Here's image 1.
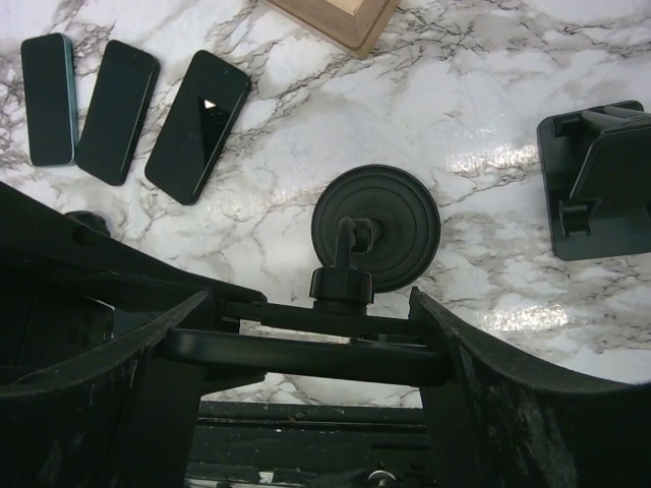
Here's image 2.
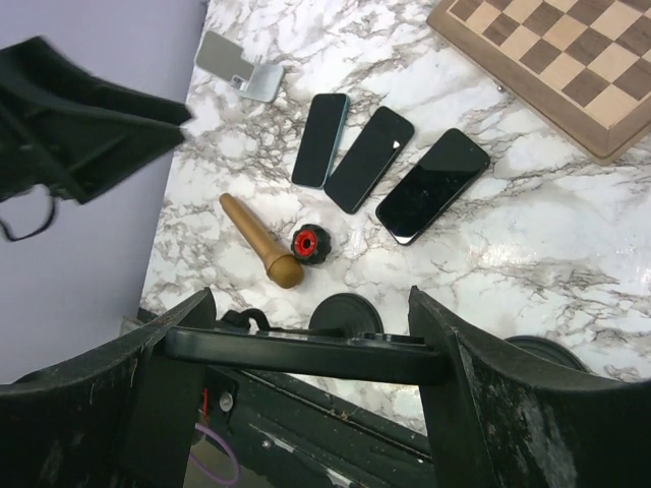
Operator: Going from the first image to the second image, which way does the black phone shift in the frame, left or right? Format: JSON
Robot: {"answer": "right"}
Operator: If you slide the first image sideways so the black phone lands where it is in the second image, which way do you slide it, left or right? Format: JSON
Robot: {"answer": "right"}
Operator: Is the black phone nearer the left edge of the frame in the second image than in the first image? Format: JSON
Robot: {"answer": "no"}
